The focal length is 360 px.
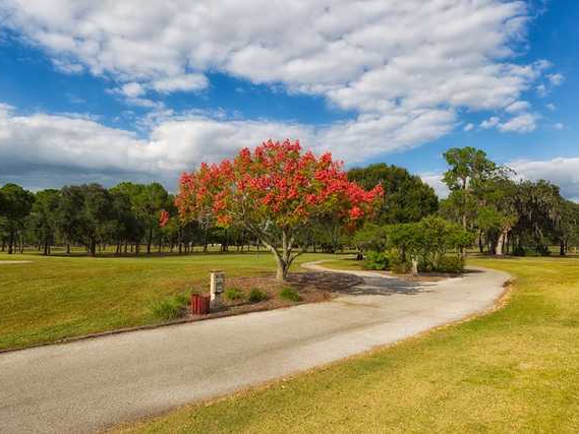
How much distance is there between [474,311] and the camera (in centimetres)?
1515

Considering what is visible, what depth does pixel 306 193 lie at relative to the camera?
53.7ft

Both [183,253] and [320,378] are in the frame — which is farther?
[183,253]

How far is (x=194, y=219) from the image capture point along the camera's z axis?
19.0m

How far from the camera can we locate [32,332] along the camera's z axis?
10589mm

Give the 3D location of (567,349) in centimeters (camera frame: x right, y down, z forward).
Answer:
(715, 341, 937)

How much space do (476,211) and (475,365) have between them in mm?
55384

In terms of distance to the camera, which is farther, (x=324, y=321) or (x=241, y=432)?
(x=324, y=321)

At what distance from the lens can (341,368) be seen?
317 inches

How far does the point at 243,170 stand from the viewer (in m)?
17.4

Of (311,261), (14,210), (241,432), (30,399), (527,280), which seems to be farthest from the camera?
(14,210)

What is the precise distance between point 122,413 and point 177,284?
12313 millimetres

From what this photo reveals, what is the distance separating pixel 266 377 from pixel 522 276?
27.8 meters

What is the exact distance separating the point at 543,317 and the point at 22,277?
939 inches

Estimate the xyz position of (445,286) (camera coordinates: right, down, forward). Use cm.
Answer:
(1014, 452, 2356)

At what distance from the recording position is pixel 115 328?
11140 mm

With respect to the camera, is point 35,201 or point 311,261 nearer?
point 311,261

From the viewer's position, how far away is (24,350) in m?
9.07

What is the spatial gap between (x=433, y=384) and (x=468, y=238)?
27.3 meters

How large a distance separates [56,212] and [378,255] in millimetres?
45880

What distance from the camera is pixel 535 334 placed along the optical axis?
10854 mm

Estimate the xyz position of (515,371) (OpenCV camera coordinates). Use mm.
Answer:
(4834, 3313, 7762)

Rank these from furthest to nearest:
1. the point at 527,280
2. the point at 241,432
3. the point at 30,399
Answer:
the point at 527,280 > the point at 30,399 > the point at 241,432
